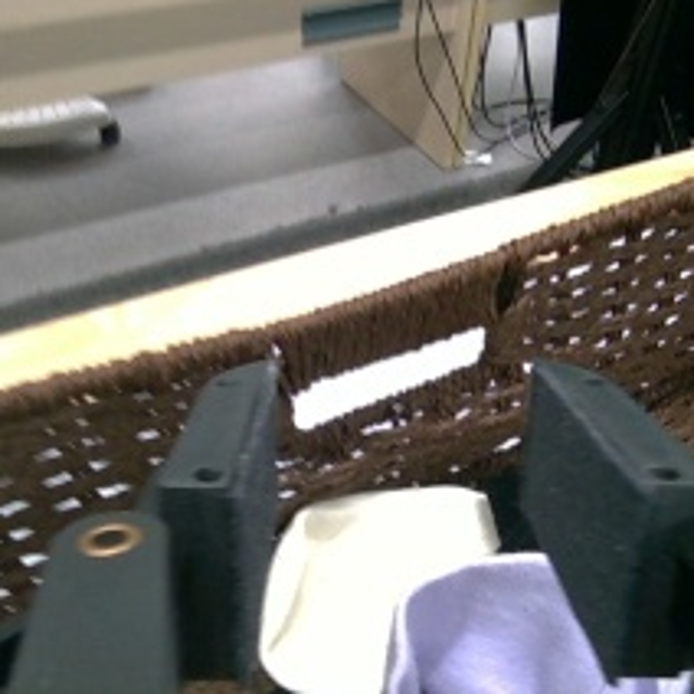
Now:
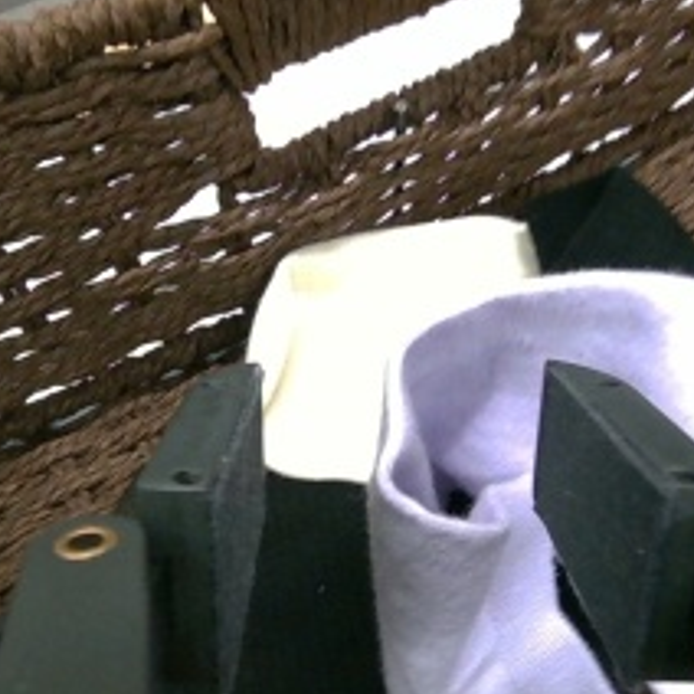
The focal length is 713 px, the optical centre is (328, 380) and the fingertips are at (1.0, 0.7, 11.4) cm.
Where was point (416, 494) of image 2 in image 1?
out of view
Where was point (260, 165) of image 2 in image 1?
[293, 443]
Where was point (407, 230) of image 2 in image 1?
[395, 493]
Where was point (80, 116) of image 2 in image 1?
[180, 408]
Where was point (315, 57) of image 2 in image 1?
[342, 375]
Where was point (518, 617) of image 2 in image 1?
out of view
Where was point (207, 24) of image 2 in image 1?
[275, 355]
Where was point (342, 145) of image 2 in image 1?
[353, 430]
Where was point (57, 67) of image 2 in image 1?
[175, 379]
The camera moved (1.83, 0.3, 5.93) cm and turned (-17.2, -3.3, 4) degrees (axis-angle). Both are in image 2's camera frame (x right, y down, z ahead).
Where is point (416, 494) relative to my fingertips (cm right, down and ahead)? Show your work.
In image 1: out of view, so can't triangulate
Depth ~ 11.9 cm
Right of the camera = (x - centre x) * depth / focal length = (416 - 328) * 11.9 / 713 = 1.5 cm
Down from the camera = (y - centre y) * depth / focal length = (494 - 380) * 11.9 / 713 = 1.9 cm
From the fingertips = (right, down, depth) - fingertips = (1.5, 1.9, 11.9) - (1.0, 0.7, 11.4) = (0.5, 1.2, 0.5) cm
Would the fingertips close on that exact spot? maybe
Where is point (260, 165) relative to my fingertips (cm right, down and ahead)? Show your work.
In image 1: (293, 443)
Lens distortion: small
Corrected for the turn = (293, 443) rotated by (17.2, 3.3, -4) degrees = (331, 228)
Parallax in x = 331 - 260 = 71 px
Pixels from centre = 331 - 328 = 3 px
Depth = (focal length * move right - pixels from centre * move ahead) / parallax = (713 * 1.83 - 3 * 5.93) / 71 = (1304.79 - 17.79) / 71 = 1287 / 71 = 18.1 cm
Right of the camera = (x - centre x) * depth / focal length = (260 - 328) * 18.1 / 713 = -1.7 cm
Down from the camera = (y - centre y) * depth / focal length = (165 - 380) * 18.1 / 713 = -5.5 cm
From the fingertips = (right, down, depth) - fingertips = (-1.7, -5.5, 18.1) - (1.0, 0.7, 11.4) = (-2.7, -6.2, 6.7) cm
Would the fingertips close on that exact spot? no
